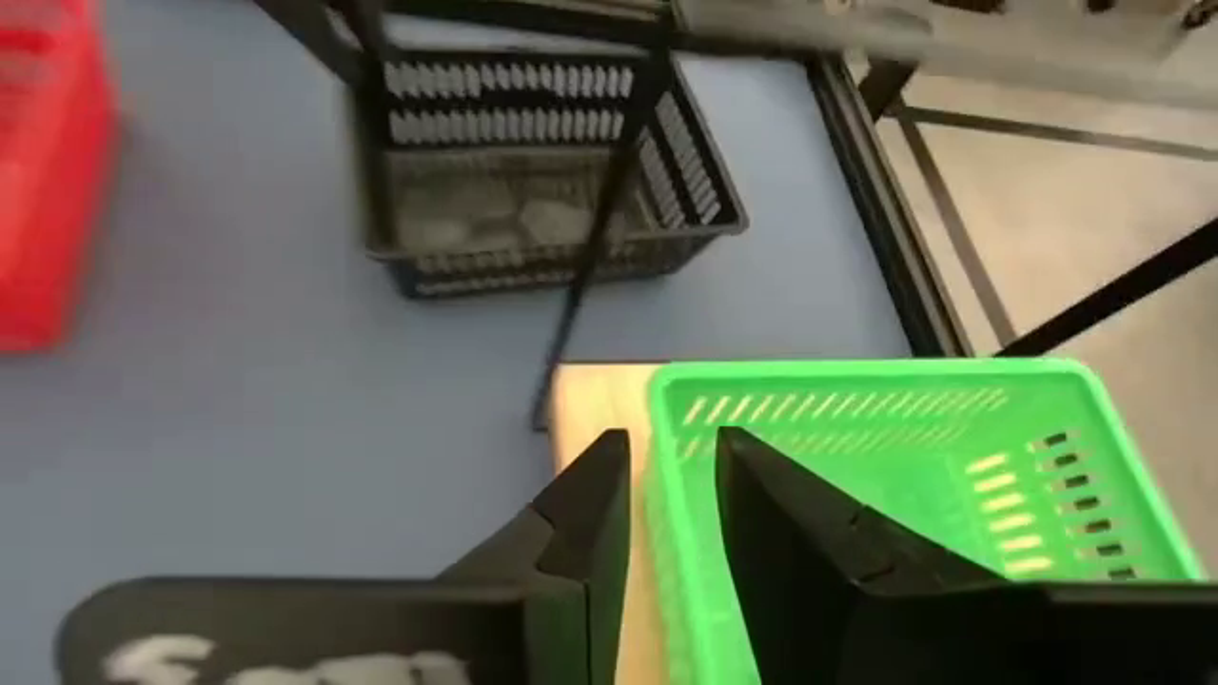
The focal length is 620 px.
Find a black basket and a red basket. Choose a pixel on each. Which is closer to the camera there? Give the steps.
Black basket: pixel (488, 126), depth ≈ 29.7 cm
Red basket: pixel (58, 113), depth ≈ 21.4 cm
Compare the depths: 21.4 < 29.7
Closer: red basket
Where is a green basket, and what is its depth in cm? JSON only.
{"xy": [979, 446], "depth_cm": 21.9}
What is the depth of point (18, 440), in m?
0.20
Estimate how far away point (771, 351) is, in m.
0.30
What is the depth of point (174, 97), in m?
0.28
